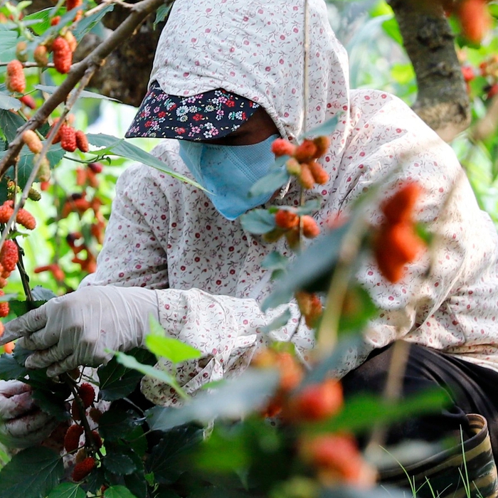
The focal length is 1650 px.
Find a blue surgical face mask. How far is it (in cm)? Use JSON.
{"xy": [232, 173], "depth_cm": 193.3}
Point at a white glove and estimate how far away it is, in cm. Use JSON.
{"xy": [83, 327], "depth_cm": 171.5}
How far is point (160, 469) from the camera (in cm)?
159.6
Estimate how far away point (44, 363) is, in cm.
170.2
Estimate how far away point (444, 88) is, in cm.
254.6
